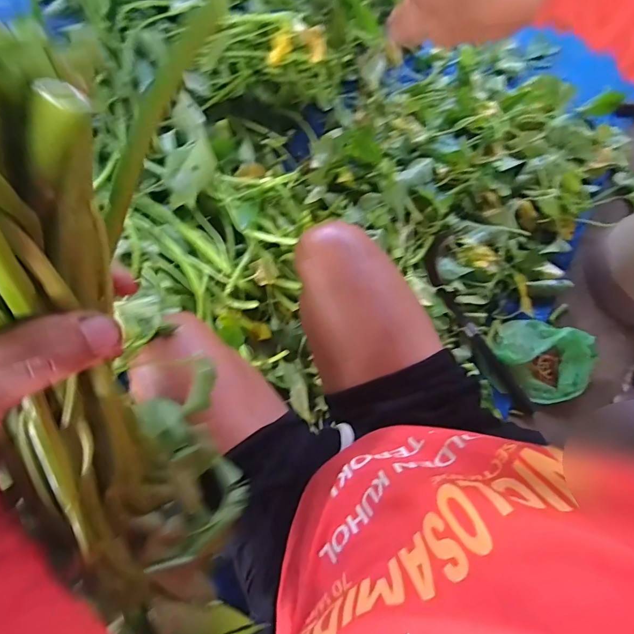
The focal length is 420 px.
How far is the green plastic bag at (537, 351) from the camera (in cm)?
90.1
